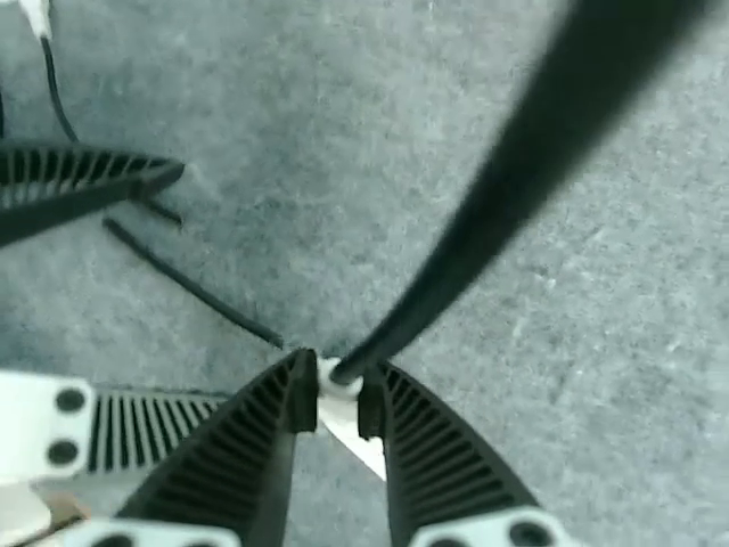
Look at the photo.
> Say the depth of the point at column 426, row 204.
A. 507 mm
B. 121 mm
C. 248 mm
C
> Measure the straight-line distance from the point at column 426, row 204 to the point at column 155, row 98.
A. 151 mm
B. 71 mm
A
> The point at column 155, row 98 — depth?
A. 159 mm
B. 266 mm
B
